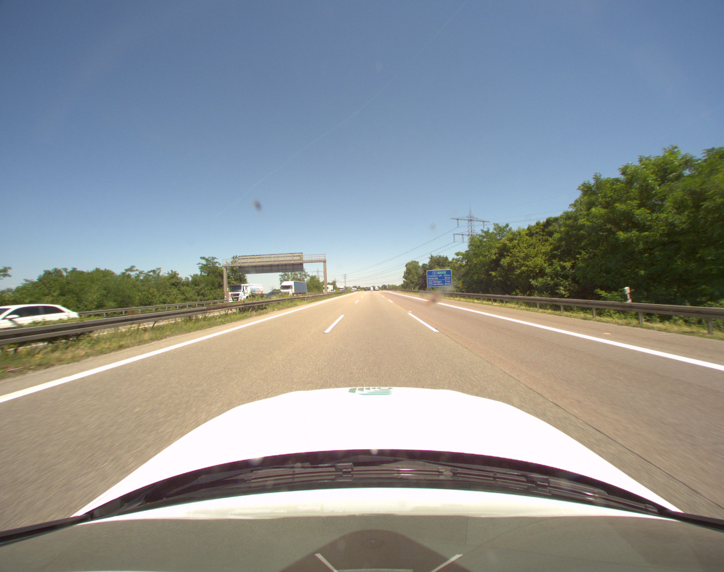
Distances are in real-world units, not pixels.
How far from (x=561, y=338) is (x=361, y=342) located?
5.39 metres

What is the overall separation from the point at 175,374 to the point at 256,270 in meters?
50.0

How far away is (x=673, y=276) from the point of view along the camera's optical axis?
12.3 meters

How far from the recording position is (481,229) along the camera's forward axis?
32.7m

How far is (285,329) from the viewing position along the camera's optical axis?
10103 millimetres

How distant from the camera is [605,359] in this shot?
529 centimetres

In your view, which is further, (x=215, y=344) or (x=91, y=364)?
(x=215, y=344)

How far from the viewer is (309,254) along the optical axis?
50659 millimetres

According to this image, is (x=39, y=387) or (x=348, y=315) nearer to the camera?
(x=39, y=387)

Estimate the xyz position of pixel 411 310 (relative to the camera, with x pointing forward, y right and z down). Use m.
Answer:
(16.76, 2.72, 1.62)

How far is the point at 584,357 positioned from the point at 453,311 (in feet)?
33.0

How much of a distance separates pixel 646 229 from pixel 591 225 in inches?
86.9

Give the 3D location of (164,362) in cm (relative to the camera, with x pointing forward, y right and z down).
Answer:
(582, -436, 166)

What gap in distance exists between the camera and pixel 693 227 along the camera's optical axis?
11.0m

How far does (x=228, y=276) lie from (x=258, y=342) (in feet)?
180

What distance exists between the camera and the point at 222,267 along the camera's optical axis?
197 ft

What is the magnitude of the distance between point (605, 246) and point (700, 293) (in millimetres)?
7280

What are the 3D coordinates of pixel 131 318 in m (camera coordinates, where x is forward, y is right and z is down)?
(8.97, -7.80, 1.12)

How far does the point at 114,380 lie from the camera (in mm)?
4716

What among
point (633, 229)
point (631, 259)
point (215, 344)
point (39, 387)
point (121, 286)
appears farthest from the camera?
point (121, 286)

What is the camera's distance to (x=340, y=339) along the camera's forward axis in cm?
805

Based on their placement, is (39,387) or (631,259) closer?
(39,387)

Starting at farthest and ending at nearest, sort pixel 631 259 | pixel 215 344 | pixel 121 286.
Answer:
pixel 121 286 > pixel 631 259 > pixel 215 344
